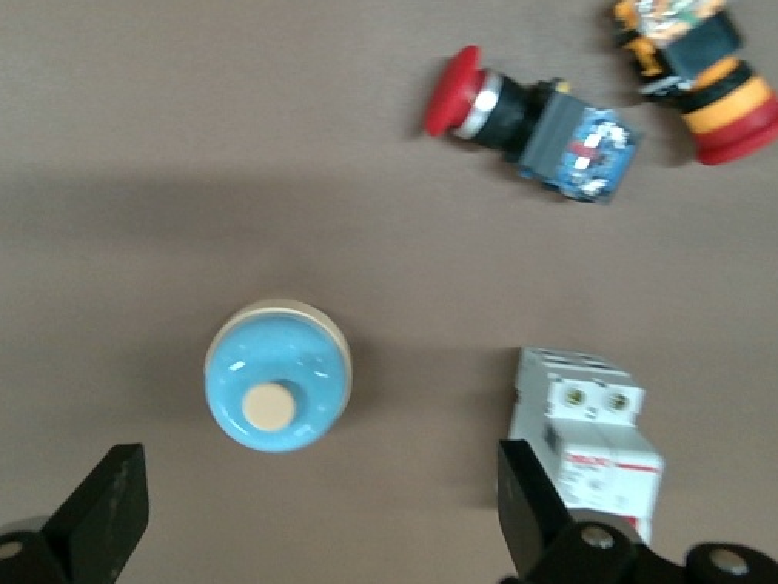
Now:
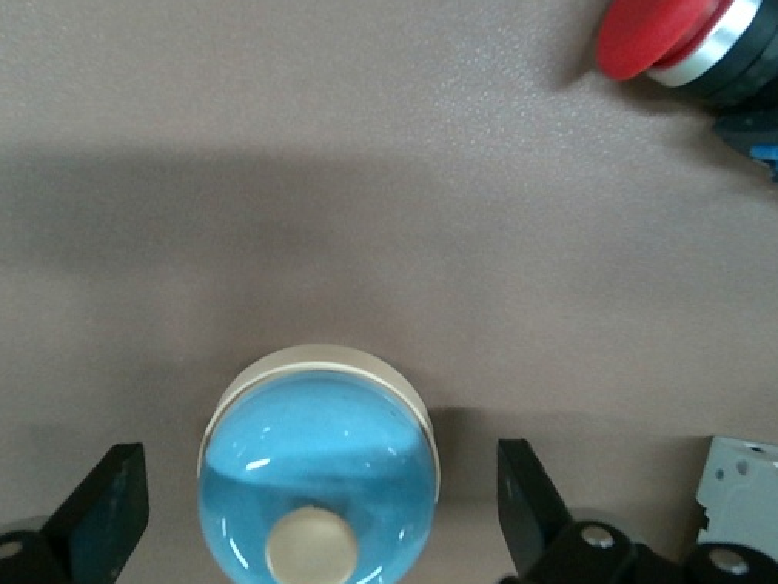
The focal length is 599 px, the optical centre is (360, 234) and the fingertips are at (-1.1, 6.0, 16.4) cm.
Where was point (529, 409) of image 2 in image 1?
[408, 335]
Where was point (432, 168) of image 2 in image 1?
[338, 189]
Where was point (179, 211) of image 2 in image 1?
[185, 221]
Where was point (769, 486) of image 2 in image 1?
[538, 367]
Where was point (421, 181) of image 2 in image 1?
[332, 197]
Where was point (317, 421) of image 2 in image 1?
[273, 340]
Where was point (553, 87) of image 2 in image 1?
[405, 138]
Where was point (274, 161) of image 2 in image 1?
[241, 187]
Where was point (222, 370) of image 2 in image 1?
[218, 318]
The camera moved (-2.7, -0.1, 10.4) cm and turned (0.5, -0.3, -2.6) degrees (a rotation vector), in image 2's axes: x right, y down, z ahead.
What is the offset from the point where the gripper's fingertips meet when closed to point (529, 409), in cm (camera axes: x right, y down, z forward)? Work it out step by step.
Same point in image 1: (408, 335)
Lens distortion: small
Corrected for the turn = (408, 335) rotated by (-0.5, 0.3, 2.6) degrees = (406, 343)
Disparity in x = 406 - 529 = -123 px
Pixels from centre = 406 - 360 = 46 px
Depth = (focal length × move right - pixels from centre × move ahead) / disparity = (599 × (-2.7) - 46 × 10.4) / (-123) = (-1617.3 - 478.4) / (-123) = -2095.7 / (-123) = 17.0 cm
Right of the camera = (x - centre x) × depth / focal length = (529 - 360) × 17.0 / 599 = 4.8 cm
Down from the camera = (y - centre y) × depth / focal length = (409 - 234) × 17.0 / 599 = 5.0 cm
From the fingertips = (right, down, depth) - fingertips = (4.8, 5.0, 17.0) - (-1.1, 6.0, 16.4) = (5.9, -1.0, 0.6) cm
Would closing now pinch that exact spot? no
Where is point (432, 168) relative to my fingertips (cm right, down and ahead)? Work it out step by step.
Same point in image 1: (338, 189)
Lens distortion: small
Corrected for the turn = (338, 189) rotated by (-0.5, 0.3, 2.6) degrees = (343, 193)
Disparity in x = 343 - 432 = -89 px
Pixels from centre = 343 - 360 = -17 px
Depth = (focal length × move right - pixels from centre × move ahead) / disparity = (599 × (-2.7) - (-17) × 10.4) / (-89) = (-1617.3 - (-176.8)) / (-89) = -1440.5 / (-89) = 16.2 cm
Right of the camera = (x - centre x) × depth / focal length = (432 - 360) × 16.2 / 599 = 1.9 cm
Down from the camera = (y - centre y) × depth / focal length = (168 - 234) × 16.2 / 599 = -1.8 cm
From the fingertips = (right, down, depth) - fingertips = (1.9, -1.8, 16.2) - (-1.1, 6.0, 16.4) = (3.0, -7.8, -0.2) cm
Would closing now pinch that exact spot? no
